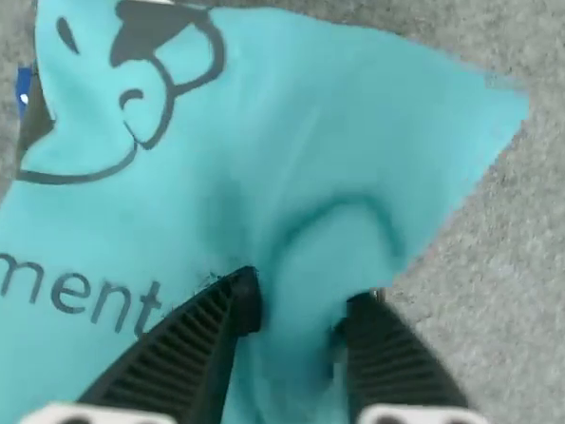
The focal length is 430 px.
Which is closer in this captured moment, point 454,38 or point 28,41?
point 28,41

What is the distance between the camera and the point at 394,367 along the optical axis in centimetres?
9.1

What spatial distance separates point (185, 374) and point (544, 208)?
0.274 m

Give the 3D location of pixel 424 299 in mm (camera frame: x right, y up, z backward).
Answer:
(87, -54, -267)

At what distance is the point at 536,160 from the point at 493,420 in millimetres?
173

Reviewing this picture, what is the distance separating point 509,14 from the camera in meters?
0.264

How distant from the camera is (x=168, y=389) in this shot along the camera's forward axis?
8.3 cm

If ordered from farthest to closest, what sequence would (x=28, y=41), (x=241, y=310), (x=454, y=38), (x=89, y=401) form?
(x=454, y=38) → (x=28, y=41) → (x=241, y=310) → (x=89, y=401)

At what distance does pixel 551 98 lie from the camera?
0.912 feet

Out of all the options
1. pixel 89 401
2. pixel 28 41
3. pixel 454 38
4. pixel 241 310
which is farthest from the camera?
pixel 454 38

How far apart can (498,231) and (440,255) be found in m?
0.043

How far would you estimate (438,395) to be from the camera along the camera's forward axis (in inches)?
3.21

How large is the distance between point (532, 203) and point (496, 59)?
0.310 ft

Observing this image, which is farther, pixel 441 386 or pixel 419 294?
pixel 419 294

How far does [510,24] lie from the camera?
10.45 inches

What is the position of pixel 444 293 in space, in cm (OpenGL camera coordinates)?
(10.1, -5.0, -27.0)

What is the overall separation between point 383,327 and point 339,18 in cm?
18.8

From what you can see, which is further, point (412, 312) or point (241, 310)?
point (412, 312)

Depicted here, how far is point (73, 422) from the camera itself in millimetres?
71

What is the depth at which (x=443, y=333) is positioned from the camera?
0.273 meters

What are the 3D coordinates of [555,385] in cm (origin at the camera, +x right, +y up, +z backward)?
(18.6, -11.8, -29.5)

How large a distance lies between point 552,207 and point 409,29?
0.149 m

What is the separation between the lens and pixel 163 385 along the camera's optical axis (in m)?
0.085
